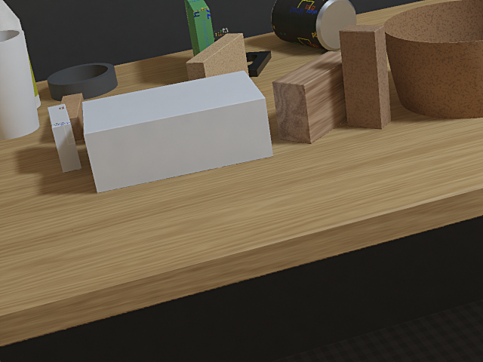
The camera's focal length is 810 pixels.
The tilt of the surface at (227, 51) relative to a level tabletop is 90 degrees.
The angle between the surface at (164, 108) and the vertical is 90 degrees.
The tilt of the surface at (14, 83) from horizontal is 85 degrees.
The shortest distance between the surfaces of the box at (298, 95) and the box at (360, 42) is 0.8 cm.
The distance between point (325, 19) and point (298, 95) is 31.5 cm.
